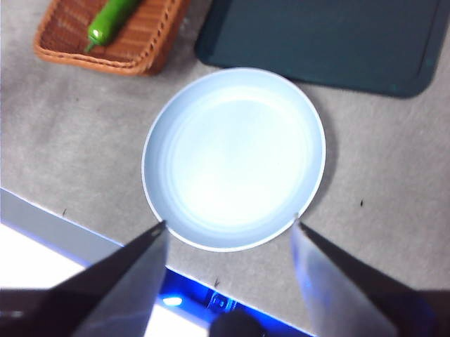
**Question:** Which vertical edge of the picture, left or right, is furthest from the pepper at x=114, y=13?
**Answer:** right

**Question:** If the camera pans right, will the pepper at x=114, y=13 drift toward the middle of the frame?
**Answer:** no

